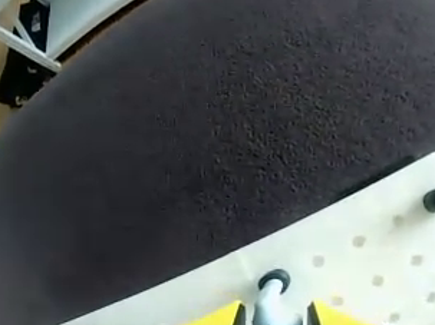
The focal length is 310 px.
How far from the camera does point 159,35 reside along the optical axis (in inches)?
7.47

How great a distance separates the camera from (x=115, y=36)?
206 millimetres

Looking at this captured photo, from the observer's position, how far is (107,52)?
205 millimetres

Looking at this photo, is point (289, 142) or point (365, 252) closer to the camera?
point (365, 252)

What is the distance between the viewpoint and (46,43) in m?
1.26

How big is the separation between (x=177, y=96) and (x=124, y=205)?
0.07 m

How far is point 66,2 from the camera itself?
1300 millimetres

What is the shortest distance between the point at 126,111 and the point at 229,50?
71 millimetres

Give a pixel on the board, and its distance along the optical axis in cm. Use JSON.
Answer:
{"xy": [418, 271], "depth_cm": 10.4}

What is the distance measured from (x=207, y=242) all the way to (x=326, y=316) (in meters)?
0.07

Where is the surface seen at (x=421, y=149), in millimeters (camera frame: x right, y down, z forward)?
(96, -9, 121)

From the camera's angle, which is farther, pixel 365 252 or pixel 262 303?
pixel 365 252

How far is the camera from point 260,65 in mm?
159

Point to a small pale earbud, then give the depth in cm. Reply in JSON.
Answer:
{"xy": [269, 308], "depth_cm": 8.9}

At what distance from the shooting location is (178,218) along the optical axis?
0.511ft

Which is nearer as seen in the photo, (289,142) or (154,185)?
(289,142)

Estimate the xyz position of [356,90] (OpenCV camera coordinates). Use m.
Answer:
(0.068, -0.038, 0.138)

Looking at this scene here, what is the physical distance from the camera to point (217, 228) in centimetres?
14.7

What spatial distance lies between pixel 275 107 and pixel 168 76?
6.9 cm
